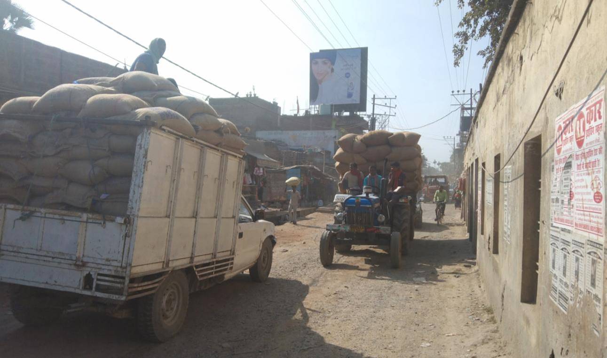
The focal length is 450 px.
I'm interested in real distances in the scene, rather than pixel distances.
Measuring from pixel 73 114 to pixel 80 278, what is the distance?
195 cm

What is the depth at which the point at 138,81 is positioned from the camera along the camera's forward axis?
5.94m

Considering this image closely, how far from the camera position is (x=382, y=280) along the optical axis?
8.53 m

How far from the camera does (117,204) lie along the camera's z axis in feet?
15.6

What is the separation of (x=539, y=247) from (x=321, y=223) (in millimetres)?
14709

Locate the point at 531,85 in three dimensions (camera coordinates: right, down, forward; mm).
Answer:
(2052, -842, 4023)

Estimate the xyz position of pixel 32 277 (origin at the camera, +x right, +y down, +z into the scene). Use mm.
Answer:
(-2767, 1006, 4559)

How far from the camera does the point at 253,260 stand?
7.84 m

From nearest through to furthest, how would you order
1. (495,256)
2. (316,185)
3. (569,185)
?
1. (569,185)
2. (495,256)
3. (316,185)

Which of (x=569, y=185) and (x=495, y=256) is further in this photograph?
(x=495, y=256)

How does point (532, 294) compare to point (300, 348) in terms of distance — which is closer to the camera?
point (532, 294)

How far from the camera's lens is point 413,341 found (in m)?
5.37

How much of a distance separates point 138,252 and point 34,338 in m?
1.78

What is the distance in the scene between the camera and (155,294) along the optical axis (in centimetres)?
491

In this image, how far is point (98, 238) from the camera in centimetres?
444

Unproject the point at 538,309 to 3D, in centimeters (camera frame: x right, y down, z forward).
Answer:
(184, 103, 351)

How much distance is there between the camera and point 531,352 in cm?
364

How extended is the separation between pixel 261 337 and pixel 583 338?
3753 millimetres

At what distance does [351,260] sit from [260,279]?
3112mm

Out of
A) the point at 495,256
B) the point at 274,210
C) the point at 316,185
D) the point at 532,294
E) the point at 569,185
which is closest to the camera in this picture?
the point at 569,185

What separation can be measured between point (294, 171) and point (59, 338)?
71.3ft

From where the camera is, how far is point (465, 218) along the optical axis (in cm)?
1814
